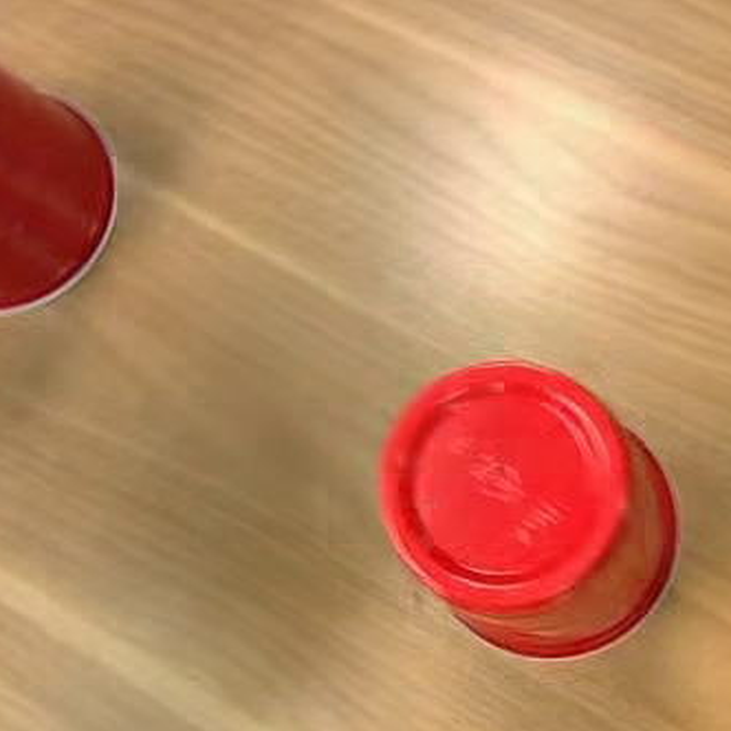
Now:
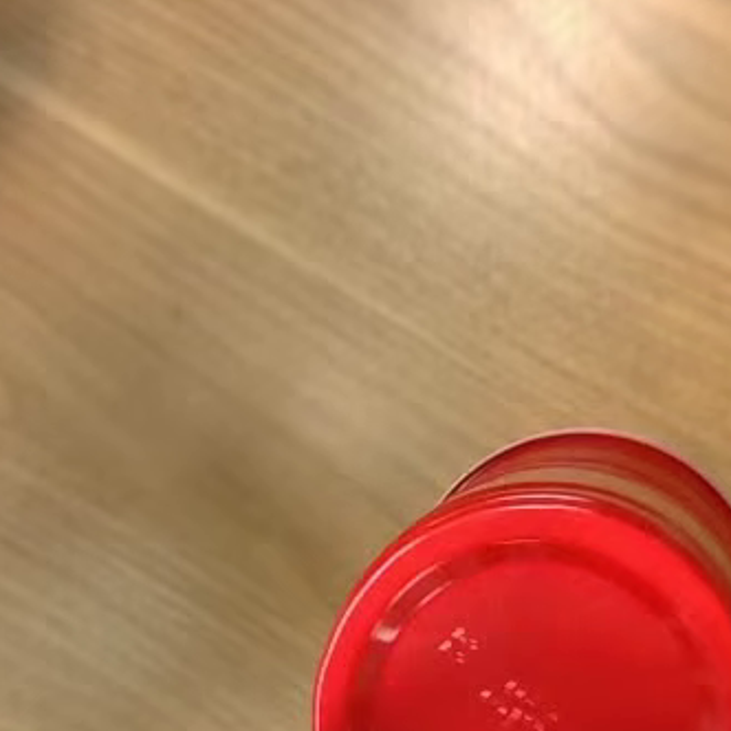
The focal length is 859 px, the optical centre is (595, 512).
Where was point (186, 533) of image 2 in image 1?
[262, 486]
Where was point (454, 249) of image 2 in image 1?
[450, 286]
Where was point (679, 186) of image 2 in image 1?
[600, 238]
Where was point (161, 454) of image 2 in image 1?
[246, 432]
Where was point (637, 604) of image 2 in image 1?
[549, 404]
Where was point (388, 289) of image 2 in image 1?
[405, 313]
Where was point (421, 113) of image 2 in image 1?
[427, 199]
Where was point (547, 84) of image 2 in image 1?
[510, 178]
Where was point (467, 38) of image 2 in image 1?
[457, 151]
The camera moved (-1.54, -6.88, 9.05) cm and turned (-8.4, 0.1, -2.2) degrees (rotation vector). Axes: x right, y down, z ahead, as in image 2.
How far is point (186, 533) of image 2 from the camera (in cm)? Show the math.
Same point in image 1: (262, 486)
Lens distortion: small
Without the rotation = (262, 486) rotated by (8.4, -0.1, 2.2) degrees = (258, 345)
Disparity in y = 345 - 533 = -188 px
Pixels from centre = 345 - 512 = -167 px
Depth = (focal length * move down - pixels from centre * move ahead) / disparity = (859 * (-6.88) - (-167) * 9.05) / (-188) = (-5909.92 - (-1511.35)) / (-188) = -4398.57 / (-188) = 23.4 cm
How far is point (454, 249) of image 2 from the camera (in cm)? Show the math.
Same point in image 1: (450, 286)
Lens distortion: small
Without the rotation = (450, 286) rotated by (8.4, -0.1, 2.2) degrees = (453, 139)
Disparity in y = 139 - 249 = -110 px
Pixels from centre = 139 - 512 = -373 px
Depth = (focal length * move down - pixels from centre * move ahead) / disparity = (859 * (-6.88) - (-373) * 9.05) / (-110) = (-5909.92 - (-3375.65)) / (-110) = -2534.27 / (-110) = 23.0 cm
